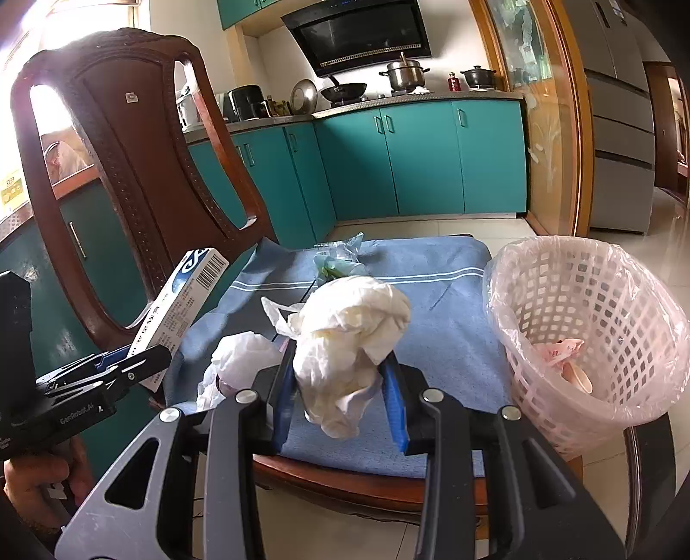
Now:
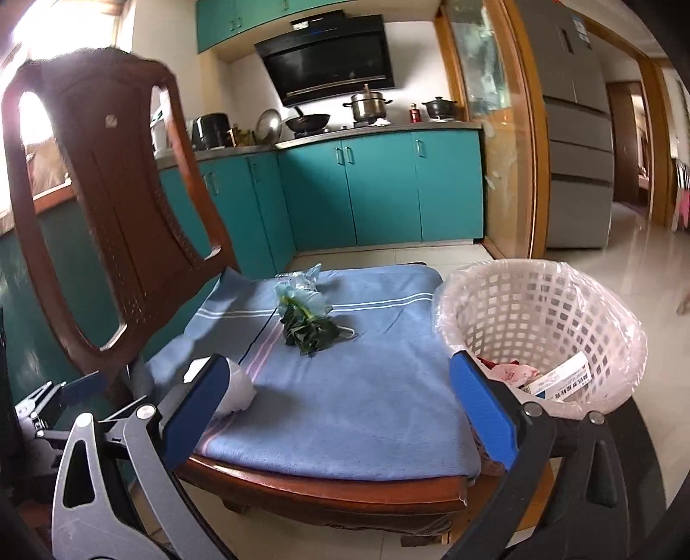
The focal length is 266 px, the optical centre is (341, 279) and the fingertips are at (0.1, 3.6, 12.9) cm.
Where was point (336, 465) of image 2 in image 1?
[371, 458]
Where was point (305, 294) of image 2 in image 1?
[346, 266]
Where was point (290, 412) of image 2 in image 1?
[328, 397]
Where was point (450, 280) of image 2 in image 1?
[502, 255]
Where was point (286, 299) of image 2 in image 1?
[325, 270]
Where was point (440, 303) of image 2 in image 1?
[492, 279]
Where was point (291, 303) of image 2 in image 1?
[331, 275]
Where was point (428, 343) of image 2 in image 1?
[477, 323]
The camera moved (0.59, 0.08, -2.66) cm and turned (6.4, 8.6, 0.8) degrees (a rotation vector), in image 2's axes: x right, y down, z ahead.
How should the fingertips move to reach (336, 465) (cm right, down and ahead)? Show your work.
Match in image 1: (371, 458)
Lens distortion: too large to triangulate
Depth by eye ≈ 17.9 cm
Right of the camera ≈ -0.5 cm
Down from the camera ≈ 15.2 cm
From the fingertips = (right, down, depth) - fingertips = (-0.5, 15.2, 17.9) - (0.1, 3.6, 12.9) = (-0.6, 11.6, 5.0) cm
Between the fingers? no
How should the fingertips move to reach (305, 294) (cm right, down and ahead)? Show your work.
Match in image 1: (346, 266)
Lens distortion: small
Without the rotation = (346, 266) rotated by (-6.4, -8.6, -0.8) degrees = (306, 296)
Shift in y = 296 - 294 = 2 px, too small to triangulate
Depth by eye ≈ 35.2 cm
Right of the camera = (x - centre x) * depth / focal length = (305 - 341) * 35.2 / 266 = -4.8 cm
Down from the camera = (y - centre y) * depth / focal length = (294 - 279) * 35.2 / 266 = 2.0 cm
From the fingertips = (right, down, depth) - fingertips = (-4.8, 2.0, 35.2) - (0.1, 3.6, 12.9) = (-4.9, -1.6, 22.3) cm
Between the fingers? no
